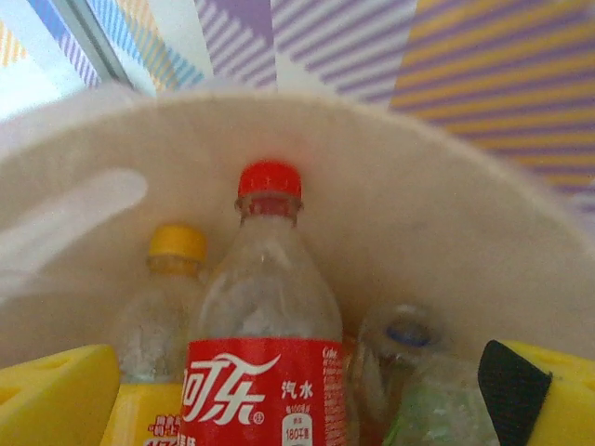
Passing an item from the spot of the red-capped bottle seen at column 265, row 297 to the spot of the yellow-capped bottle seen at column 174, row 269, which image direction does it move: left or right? Left.
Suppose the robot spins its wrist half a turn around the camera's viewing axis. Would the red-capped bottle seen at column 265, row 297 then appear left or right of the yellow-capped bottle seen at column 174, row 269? Left.
